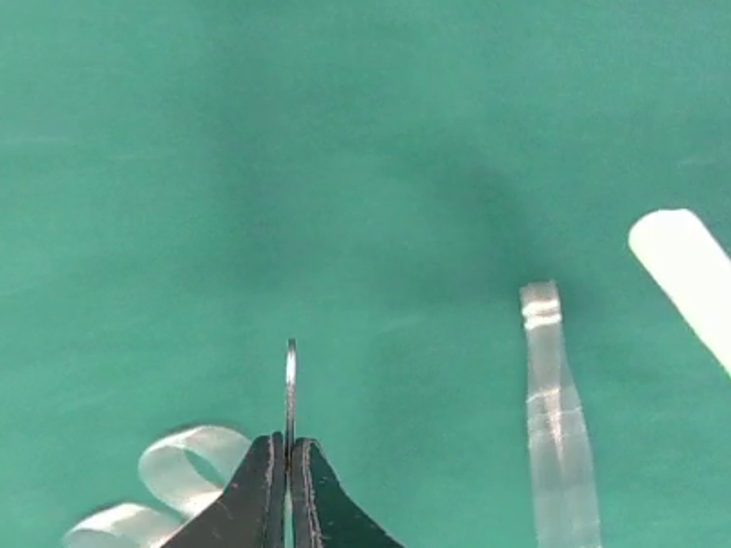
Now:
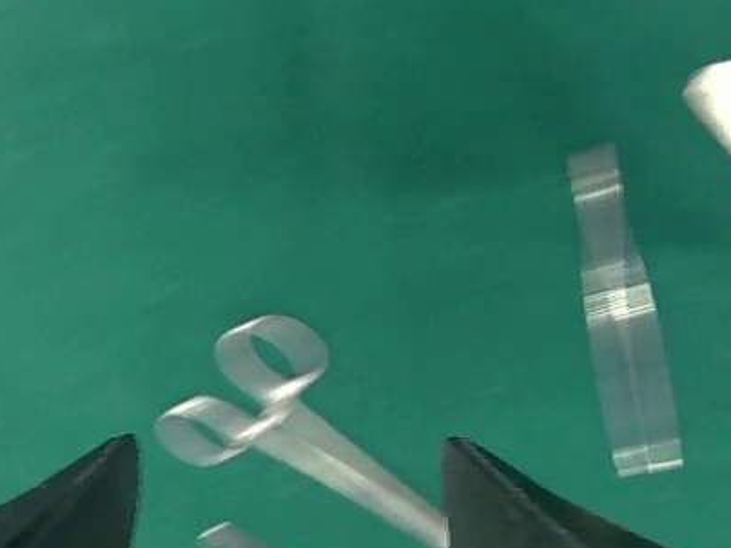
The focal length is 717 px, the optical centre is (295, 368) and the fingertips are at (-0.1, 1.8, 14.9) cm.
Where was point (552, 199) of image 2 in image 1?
[502, 324]
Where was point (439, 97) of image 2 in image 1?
[397, 224]
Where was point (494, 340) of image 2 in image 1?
[435, 454]
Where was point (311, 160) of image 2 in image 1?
[259, 276]
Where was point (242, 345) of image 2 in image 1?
[168, 459]
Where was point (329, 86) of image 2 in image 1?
[283, 206]
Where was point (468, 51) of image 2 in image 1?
[429, 185]
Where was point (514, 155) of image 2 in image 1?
[467, 282]
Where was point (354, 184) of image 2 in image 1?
[303, 300]
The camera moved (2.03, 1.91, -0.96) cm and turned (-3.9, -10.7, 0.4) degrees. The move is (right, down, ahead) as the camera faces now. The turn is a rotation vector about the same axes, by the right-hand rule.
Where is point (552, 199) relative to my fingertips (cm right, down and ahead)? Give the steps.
Match in image 1: (502, 324)
Lens distortion: small
With the camera's turn undone = (502, 324) rotated by (3.9, 10.7, -0.4) degrees = (659, 267)
Disparity in x = 659 - 552 = 107 px
Pixels from centre = 659 - 295 = 364 px
Depth = (focal length · move right - pixels from centre · move ahead) / disparity = (717 · 2.03 - 364 · (-0.96)) / 107 = (1455.51 - (-349.44)) / 107 = 1804.95 / 107 = 16.9 cm
Right of the camera = (x - centre x) · depth / focal length = (552 - 295) · 16.9 / 717 = 6.1 cm
Down from the camera = (y - centre y) · depth / focal length = (199 - 368) · 16.9 / 717 = -4.0 cm
From the fingertips = (right, down, depth) - fingertips = (6.1, -4.0, 16.9) - (-0.1, 1.8, 14.9) = (6.2, -5.8, 2.0) cm
Between the fingers? no
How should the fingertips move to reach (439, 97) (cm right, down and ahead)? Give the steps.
Match in image 1: (397, 224)
Lens distortion: small
With the camera's turn undone = (397, 224) rotated by (3.9, 10.7, -0.4) degrees = (541, 163)
Disparity in x = 541 - 439 = 102 px
Pixels from centre = 541 - 295 = 246 px
Depth = (focal length · move right - pixels from centre · move ahead) / disparity = (717 · 2.03 - 246 · (-0.96)) / 102 = (1455.51 - (-236.16)) / 102 = 1691.67 / 102 = 16.6 cm
Right of the camera = (x - centre x) · depth / focal length = (439 - 295) · 16.6 / 717 = 3.3 cm
Down from the camera = (y - centre y) · depth / focal length = (97 - 368) · 16.6 / 717 = -6.3 cm
From the fingertips = (right, down, depth) - fingertips = (3.3, -6.3, 16.6) - (-0.1, 1.8, 14.9) = (3.4, -8.1, 1.7) cm
Between the fingers? no
